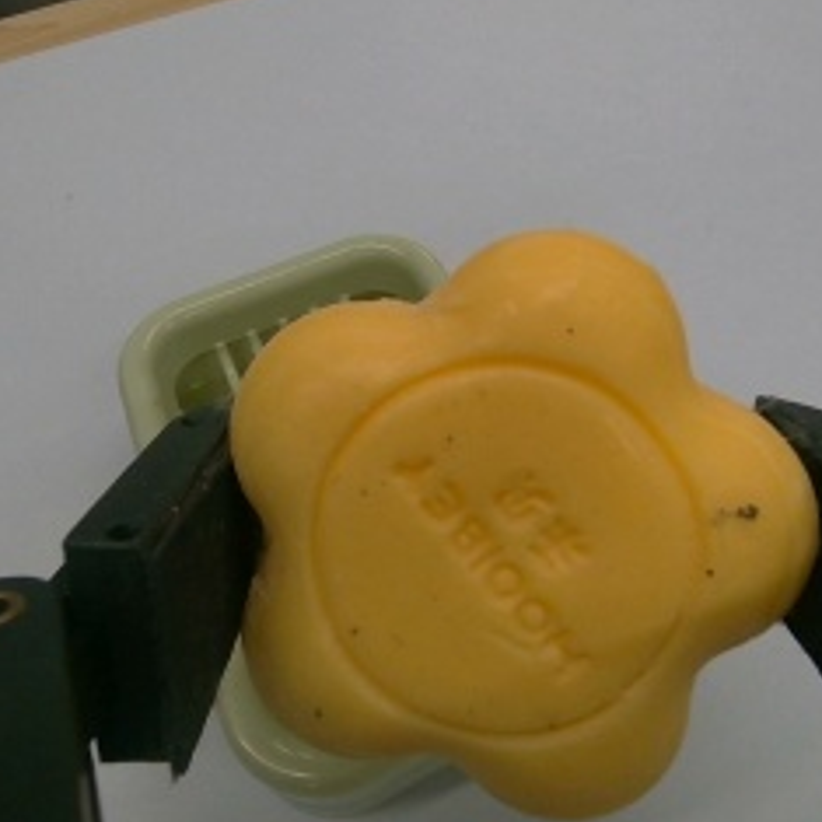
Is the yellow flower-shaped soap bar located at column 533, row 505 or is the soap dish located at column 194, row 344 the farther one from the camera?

soap dish

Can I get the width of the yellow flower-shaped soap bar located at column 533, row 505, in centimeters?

5.3

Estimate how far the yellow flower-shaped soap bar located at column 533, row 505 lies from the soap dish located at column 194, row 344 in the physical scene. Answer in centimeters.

14.3

